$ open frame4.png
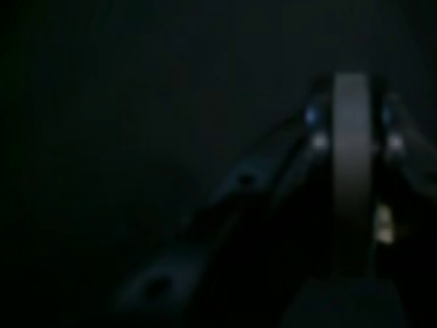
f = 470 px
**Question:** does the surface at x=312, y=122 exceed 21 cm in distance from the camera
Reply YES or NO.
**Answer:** NO.

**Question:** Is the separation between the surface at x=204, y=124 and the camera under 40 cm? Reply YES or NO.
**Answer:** YES.

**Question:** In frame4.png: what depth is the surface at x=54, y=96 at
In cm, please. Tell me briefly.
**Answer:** Maybe 21.6 cm.

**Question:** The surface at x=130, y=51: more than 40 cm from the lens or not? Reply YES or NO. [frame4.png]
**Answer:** NO.

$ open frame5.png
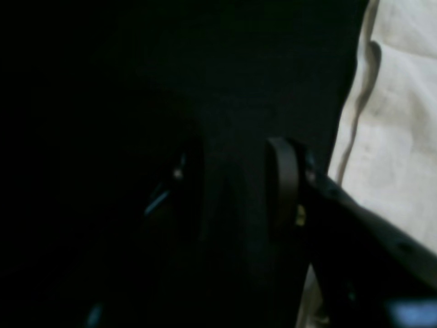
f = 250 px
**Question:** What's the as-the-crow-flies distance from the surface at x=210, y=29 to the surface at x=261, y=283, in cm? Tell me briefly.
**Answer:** About 16.2 cm.

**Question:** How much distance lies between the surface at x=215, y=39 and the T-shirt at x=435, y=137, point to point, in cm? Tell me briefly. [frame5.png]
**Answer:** About 15.5 cm apart.

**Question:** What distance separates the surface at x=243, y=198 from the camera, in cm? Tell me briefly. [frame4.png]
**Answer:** Roughly 8.1 cm from the viewpoint.

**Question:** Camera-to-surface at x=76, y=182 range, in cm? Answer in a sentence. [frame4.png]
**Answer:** The surface at x=76, y=182 sits about 21.6 cm away.

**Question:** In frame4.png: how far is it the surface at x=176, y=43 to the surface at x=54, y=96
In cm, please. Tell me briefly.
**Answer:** Around 5.6 cm, point to point.

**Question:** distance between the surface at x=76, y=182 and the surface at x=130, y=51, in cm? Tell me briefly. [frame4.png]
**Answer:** Roughly 5.8 cm.

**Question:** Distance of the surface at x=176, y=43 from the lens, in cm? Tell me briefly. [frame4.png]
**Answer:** 19.6 cm or so.

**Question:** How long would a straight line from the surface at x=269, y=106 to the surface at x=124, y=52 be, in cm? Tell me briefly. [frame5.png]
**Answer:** About 9.9 cm, straight-line.

